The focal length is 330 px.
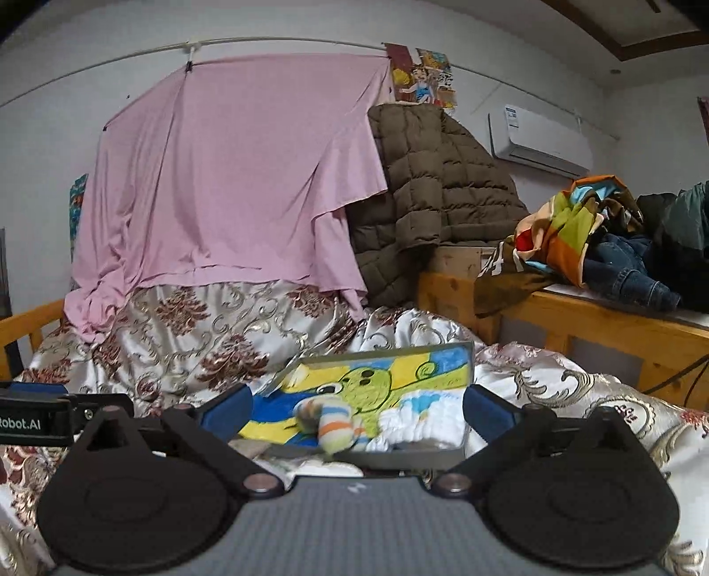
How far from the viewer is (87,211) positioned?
96.1 centimetres

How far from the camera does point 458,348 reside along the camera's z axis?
528 millimetres

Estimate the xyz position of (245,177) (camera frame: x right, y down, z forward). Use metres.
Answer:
(-0.407, -0.421, 1.145)

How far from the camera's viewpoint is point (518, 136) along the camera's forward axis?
4.578 feet

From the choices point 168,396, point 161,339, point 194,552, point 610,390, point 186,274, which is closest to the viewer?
point 194,552

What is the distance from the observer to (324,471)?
270mm

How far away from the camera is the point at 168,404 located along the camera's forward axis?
0.517 metres

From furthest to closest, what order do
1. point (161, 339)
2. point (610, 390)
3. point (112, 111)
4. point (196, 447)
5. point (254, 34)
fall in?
point (254, 34) → point (112, 111) → point (161, 339) → point (610, 390) → point (196, 447)

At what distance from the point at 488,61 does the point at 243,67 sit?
1.383 metres

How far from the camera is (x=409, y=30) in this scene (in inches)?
53.59

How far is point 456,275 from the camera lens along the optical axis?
2.540ft

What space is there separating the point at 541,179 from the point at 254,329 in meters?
1.790

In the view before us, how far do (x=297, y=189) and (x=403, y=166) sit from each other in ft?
1.616

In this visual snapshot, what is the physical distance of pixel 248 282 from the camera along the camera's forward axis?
2.998 ft

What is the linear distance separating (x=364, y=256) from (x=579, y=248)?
2.081ft

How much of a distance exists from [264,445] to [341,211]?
76.9cm

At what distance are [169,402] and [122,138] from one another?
3.751 ft

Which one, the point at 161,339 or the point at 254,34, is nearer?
the point at 161,339

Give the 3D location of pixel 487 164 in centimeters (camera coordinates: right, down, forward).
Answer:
(43.7, -41.4, 97.2)

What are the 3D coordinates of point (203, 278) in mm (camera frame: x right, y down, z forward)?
(-440, -33, 892)

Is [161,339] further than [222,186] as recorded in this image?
No

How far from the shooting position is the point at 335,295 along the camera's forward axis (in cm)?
93.5

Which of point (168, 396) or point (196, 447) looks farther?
point (168, 396)
